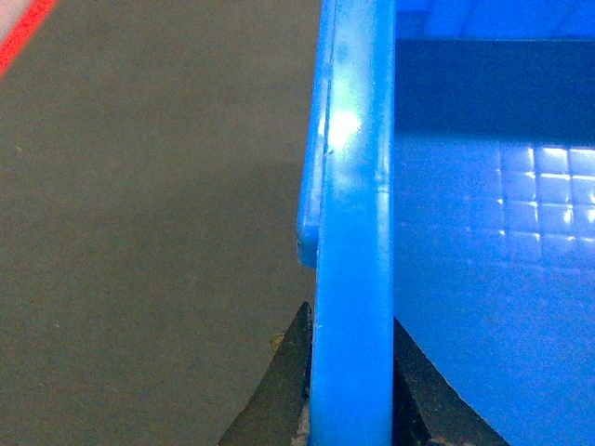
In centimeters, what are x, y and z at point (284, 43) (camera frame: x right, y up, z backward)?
(-3.2, 26.1, -51.9)

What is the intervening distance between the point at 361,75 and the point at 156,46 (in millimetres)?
551

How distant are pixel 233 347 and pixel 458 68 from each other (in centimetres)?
27.3

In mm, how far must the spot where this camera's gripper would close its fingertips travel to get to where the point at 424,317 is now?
134

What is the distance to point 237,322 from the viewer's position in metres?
0.325

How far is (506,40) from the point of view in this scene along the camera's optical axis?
0.833ft

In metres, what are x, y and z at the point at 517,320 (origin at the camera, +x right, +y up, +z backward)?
(0.120, -0.051, -0.215)

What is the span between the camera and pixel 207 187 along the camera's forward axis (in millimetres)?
400

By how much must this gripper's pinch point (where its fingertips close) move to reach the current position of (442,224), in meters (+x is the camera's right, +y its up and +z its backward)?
(0.075, 0.027, -0.135)

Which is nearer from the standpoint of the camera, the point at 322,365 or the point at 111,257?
the point at 322,365

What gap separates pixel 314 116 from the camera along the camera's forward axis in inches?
3.27

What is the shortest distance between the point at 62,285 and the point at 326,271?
368mm

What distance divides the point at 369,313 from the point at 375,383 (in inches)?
0.49

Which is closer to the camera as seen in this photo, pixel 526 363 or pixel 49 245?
pixel 526 363

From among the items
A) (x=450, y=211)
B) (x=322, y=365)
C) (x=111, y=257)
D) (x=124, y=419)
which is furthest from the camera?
(x=111, y=257)

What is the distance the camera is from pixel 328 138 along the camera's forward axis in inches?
3.16

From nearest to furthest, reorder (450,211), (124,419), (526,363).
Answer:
1. (526,363)
2. (450,211)
3. (124,419)

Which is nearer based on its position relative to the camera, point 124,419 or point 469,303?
point 469,303

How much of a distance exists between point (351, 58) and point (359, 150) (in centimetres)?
2.4

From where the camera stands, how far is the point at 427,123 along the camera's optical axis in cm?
25.6

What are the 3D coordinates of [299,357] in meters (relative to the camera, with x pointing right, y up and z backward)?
(-0.001, -0.025, -0.074)

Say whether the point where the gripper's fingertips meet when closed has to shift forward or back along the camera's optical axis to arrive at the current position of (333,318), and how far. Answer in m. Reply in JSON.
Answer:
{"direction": "back", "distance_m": 0.030}

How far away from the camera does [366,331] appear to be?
0.070 m

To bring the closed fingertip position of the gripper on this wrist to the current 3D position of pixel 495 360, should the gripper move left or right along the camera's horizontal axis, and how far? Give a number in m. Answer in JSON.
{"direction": "right", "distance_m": 0.096}

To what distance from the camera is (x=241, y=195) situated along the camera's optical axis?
0.392 meters

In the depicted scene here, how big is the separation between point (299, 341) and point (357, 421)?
1.9 cm

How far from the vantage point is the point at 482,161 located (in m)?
0.248
